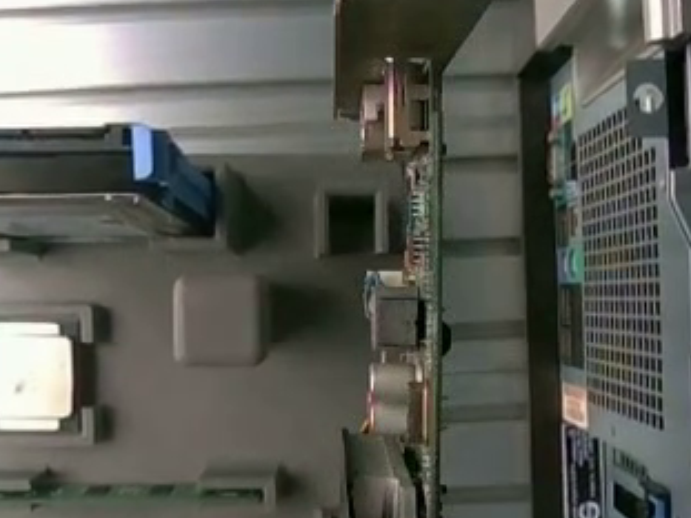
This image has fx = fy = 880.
Let me know whether the spot at 223,381 is farther from the camera than 29 cm. Return JSON.
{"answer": true}
Which has more distance from the camera: the spot at 585,167 or the spot at 72,81? Return JSON.
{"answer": "spot at 72,81"}
What depth does the camera see the spot at 387,174 at? Give it in centimetres. Roughly is fine. Return JSON.
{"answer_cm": 41}
I want to know how far the spot at 514,385 is from the camera. Give it in centimetres. Roughly is fine. Return JSON.
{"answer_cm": 42}
how far between the spot at 36,252 and the spot at 514,385
Give it in centimetres. Roughly is fine. Return JSON.
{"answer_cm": 23}
What's the straight distance from the spot at 585,167 over to the spot at 3,41? Give it in centimetres. Roughly is fine. Return JSON.
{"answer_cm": 28}
